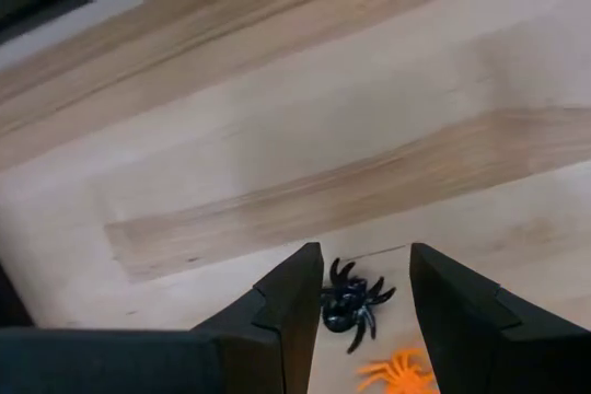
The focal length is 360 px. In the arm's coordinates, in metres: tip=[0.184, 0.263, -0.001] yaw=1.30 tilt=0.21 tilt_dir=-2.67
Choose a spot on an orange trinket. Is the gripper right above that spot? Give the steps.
Orange trinket: at (400, 371)
Going straight down, the gripper lands at: (372, 254)
Error right in the picture: about 0.010 m
Error up in the picture: about -0.044 m
Picture right, in the arm's axes = (cos(yaw), sin(yaw)) = (cos(1.30), sin(1.30)) = (0.267, 0.964)
Picture up, in the arm's axes = (-sin(yaw), cos(yaw)) = (-0.964, 0.267)
Move = error right * picture right + error up * picture up = 0.010 * (0.267, 0.964) + (-0.044) * (-0.964, 0.267) = (0.045, -0.002) m
Goal = tip + move = (0.184, 0.263) + (0.045, -0.002) = (0.229, 0.261) m
Length of the move = sqrt(0.045^2 + (-0.002)^2) = 0.045 m
Lined up (within 0.02 m)? 0.045 >= 0.02, so no
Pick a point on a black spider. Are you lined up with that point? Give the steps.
Black spider: at (351, 303)
Going straight down, the gripper lands at: (372, 254)
Error right in the picture: about -0.007 m
Error up in the picture: about -0.017 m
Picture right, in the arm's axes = (cos(yaw), sin(yaw)) = (cos(1.30), sin(1.30)) = (0.267, 0.964)
Picture up, in the arm's axes = (-sin(yaw), cos(yaw)) = (-0.964, 0.267)
Move = error right * picture right + error up * picture up = -0.007 * (0.267, 0.964) + (-0.017) * (-0.964, 0.267) = (0.015, -0.011) m
Goal = tip + move = (0.184, 0.263) + (0.015, -0.011) = (0.199, 0.252) m
Length of the move = sqrt(0.015^2 + (-0.011)^2) = 0.019 m
Lined up (within 0.02 m)? 0.019 < 0.02, so yes
